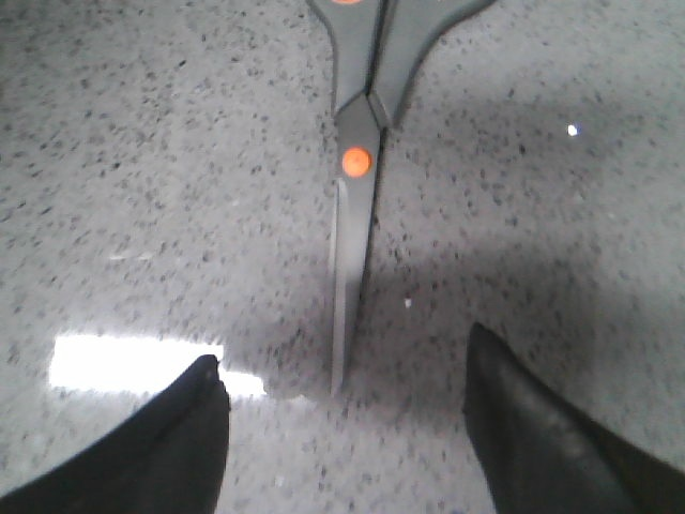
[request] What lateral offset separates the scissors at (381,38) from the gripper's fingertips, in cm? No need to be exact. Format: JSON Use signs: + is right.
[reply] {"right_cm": 1}
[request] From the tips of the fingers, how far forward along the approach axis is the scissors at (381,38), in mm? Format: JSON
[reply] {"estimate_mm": 108}
